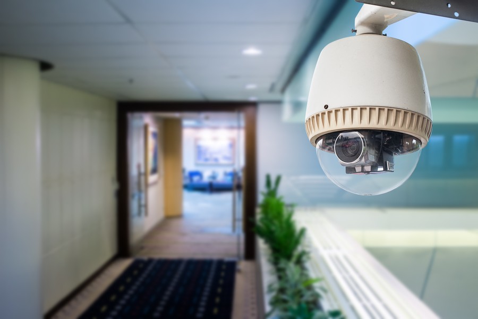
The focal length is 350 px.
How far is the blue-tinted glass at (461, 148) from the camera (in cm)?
86.1
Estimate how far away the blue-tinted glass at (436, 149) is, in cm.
97.9
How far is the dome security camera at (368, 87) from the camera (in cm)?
42.5
